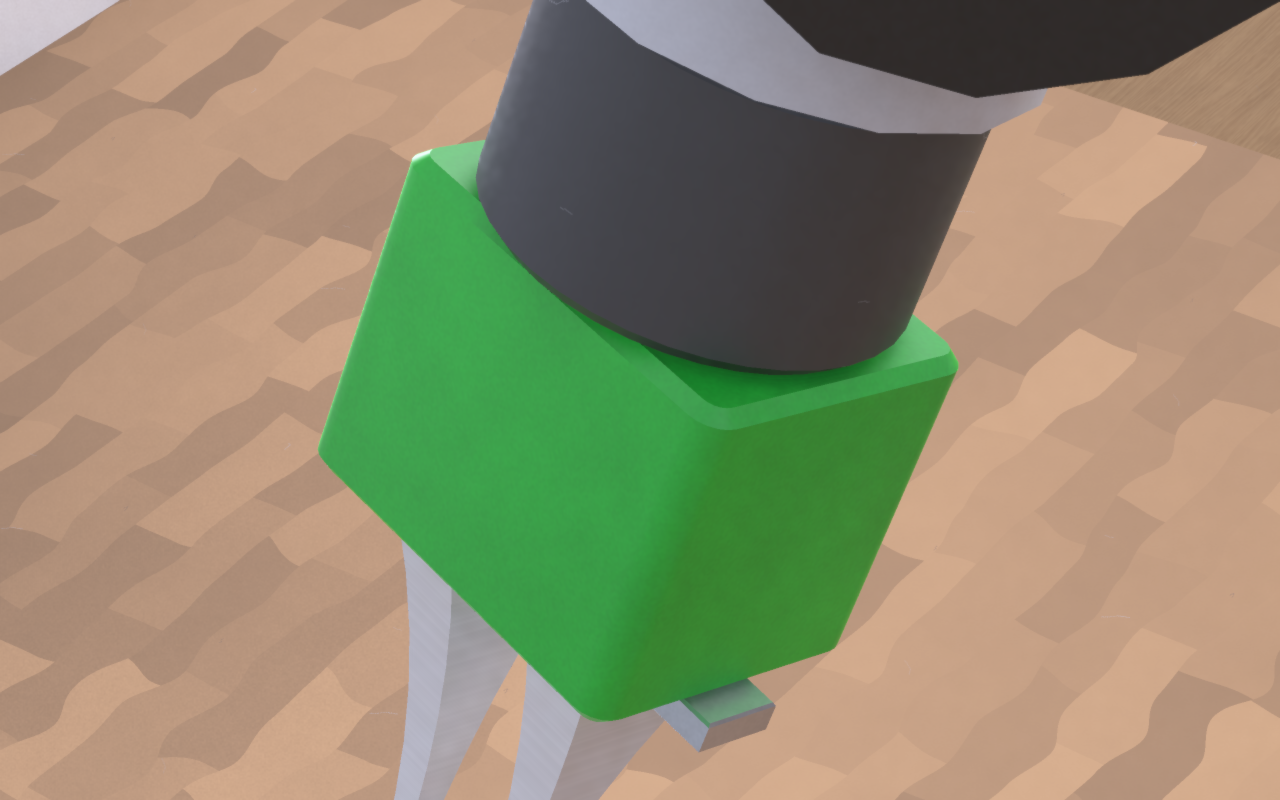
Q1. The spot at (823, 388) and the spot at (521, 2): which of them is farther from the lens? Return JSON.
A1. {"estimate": "spot at (521, 2)"}

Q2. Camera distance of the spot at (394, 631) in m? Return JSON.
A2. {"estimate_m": 1.12}

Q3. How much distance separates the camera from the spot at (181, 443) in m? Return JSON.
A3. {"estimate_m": 1.21}

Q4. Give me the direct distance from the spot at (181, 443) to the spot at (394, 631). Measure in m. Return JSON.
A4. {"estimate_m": 0.13}

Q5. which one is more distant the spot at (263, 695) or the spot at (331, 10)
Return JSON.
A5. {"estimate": "spot at (331, 10)"}

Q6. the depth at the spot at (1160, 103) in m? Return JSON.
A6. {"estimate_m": 2.99}

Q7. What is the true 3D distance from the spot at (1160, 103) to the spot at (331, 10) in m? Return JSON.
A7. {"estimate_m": 1.65}

